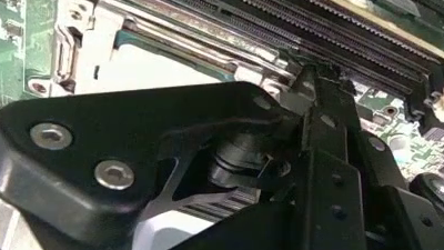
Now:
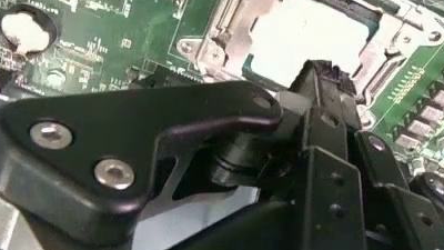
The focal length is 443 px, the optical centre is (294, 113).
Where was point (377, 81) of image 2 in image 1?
hidden
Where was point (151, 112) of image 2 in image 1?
on the gripper
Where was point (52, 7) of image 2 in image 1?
out of view
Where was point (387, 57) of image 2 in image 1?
hidden
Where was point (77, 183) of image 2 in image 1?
on the gripper
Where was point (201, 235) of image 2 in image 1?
on the gripper
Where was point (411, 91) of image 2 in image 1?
hidden
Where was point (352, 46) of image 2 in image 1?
hidden
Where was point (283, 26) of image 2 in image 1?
[127, 76]
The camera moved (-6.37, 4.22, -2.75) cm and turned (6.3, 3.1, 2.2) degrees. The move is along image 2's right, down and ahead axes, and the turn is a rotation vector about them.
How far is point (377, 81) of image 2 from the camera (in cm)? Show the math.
Match in image 1: hidden, so can't triangulate
Depth ~ 20.2 cm
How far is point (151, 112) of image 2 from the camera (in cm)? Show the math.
Match in image 1: it moves with the camera, so can't triangulate
Depth ~ 8.6 cm
